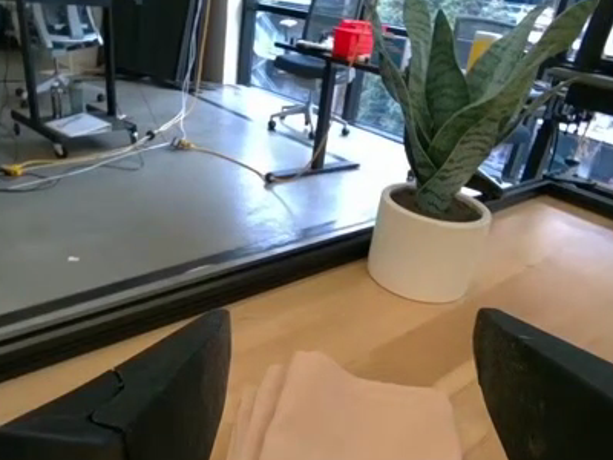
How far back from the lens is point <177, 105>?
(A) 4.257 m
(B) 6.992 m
A
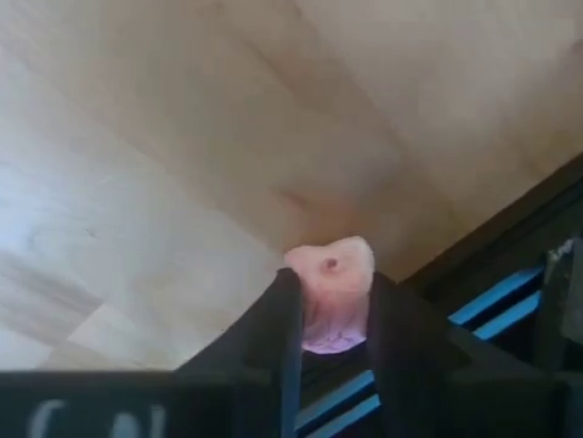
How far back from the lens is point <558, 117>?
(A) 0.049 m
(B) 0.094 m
B
